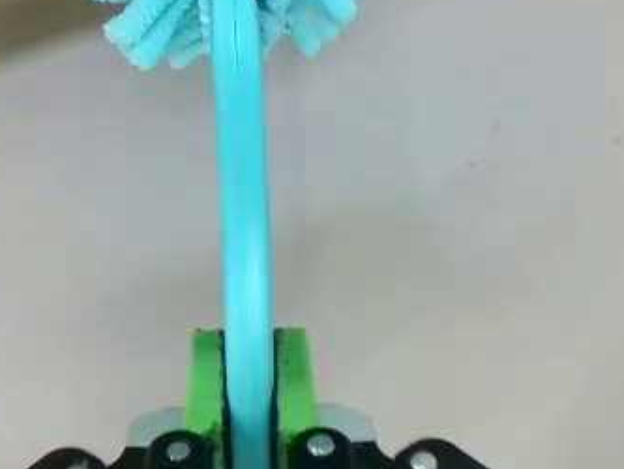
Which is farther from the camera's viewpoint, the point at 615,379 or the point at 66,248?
the point at 615,379

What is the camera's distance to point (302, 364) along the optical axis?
0.128 meters

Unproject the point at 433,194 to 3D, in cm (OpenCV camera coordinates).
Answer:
(7.0, -2.2, 38.3)

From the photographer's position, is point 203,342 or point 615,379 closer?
point 203,342

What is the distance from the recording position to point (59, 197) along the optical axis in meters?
0.371

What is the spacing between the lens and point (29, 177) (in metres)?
0.369

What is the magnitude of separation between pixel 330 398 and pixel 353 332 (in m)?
0.042

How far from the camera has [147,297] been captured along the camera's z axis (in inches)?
15.00

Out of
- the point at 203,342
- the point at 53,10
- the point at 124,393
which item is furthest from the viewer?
the point at 124,393

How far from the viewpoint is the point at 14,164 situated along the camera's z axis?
0.367m

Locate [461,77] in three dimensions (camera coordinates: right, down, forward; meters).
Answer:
(0.088, -0.088, 0.375)

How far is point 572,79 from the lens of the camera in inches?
14.92

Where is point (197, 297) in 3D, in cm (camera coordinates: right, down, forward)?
(-6.5, 3.6, 38.3)

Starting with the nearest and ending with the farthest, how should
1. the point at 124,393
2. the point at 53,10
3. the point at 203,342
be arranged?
the point at 203,342 → the point at 53,10 → the point at 124,393

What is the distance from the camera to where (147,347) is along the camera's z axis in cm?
38.5

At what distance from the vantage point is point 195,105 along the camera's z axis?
369mm

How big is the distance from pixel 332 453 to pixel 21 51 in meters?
0.337

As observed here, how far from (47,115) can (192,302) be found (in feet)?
0.452

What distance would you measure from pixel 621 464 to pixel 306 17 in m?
0.401

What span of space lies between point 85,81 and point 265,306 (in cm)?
28.5

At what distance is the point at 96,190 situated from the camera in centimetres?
37.2

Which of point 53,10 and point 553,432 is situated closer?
point 53,10

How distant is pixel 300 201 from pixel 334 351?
9.0cm
